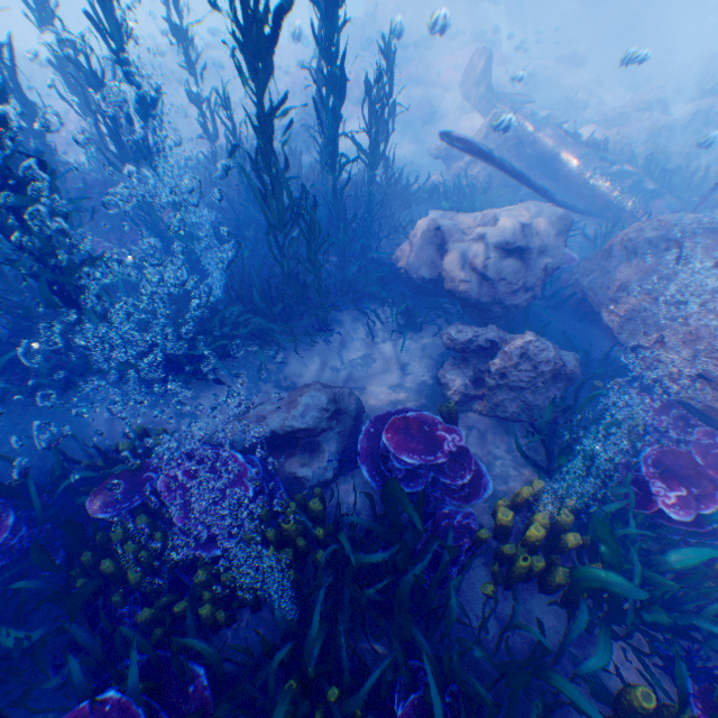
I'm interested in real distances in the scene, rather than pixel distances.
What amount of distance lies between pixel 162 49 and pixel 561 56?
22.5 meters

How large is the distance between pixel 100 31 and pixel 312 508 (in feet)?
26.2

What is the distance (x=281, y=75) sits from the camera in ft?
78.3

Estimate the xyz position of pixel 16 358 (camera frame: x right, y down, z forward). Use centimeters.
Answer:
(-565, -1, 591)

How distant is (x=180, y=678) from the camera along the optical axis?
3.35 m

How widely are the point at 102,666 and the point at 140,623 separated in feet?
1.78

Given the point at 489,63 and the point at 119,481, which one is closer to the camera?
the point at 119,481

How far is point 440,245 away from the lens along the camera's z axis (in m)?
7.50

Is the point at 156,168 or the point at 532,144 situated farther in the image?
the point at 532,144

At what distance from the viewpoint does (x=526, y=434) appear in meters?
5.20

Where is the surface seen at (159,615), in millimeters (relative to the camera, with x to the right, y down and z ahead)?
(-2128, 2739, 3836)

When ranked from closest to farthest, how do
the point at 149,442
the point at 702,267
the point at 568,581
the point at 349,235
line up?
the point at 568,581 → the point at 149,442 → the point at 702,267 → the point at 349,235

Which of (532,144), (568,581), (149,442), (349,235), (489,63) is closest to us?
(568,581)

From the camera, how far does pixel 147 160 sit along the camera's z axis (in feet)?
21.8

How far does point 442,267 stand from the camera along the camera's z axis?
690 cm

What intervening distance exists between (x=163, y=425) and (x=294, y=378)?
92.0 inches

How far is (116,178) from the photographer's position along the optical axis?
30.8ft

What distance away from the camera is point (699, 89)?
2141cm

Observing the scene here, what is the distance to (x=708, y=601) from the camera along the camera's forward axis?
11.8ft

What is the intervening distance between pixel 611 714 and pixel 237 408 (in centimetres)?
583

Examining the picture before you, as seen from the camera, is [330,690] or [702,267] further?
[702,267]

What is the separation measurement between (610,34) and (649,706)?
3707 centimetres

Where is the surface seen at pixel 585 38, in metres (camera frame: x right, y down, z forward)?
(16.09, -22.79, 25.55)
